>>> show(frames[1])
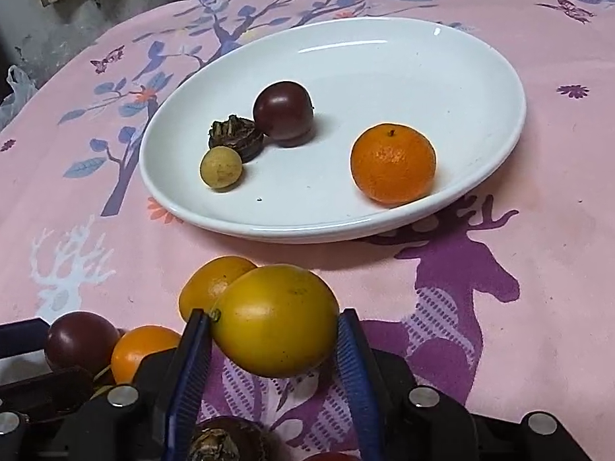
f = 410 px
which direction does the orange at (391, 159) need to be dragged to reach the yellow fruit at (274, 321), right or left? Left
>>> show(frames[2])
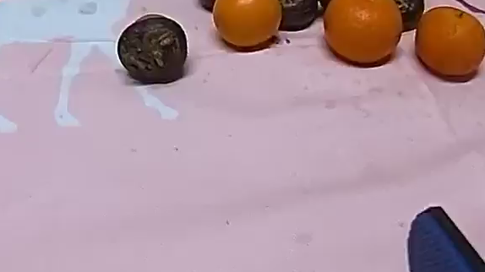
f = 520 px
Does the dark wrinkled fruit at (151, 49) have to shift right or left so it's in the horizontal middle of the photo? Right
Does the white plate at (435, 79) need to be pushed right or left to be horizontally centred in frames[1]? Left
